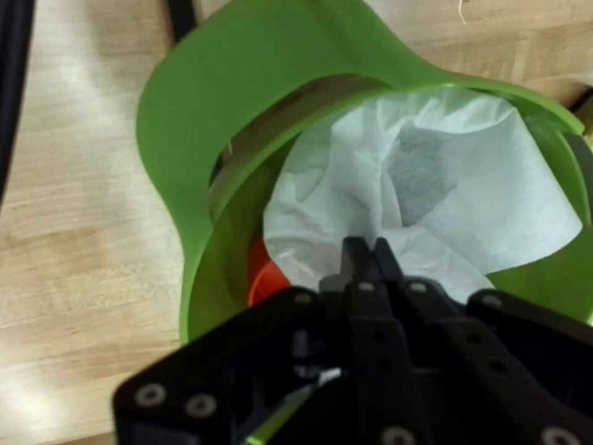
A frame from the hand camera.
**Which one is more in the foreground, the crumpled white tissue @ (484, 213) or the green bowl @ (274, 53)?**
The green bowl

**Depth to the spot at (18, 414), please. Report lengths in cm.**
27.5 cm

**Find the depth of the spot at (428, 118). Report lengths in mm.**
174 mm

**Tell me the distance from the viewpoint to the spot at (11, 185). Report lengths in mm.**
212 mm

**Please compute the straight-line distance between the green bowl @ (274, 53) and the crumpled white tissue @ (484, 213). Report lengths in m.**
0.111 m

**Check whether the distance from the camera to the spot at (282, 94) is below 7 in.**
Yes

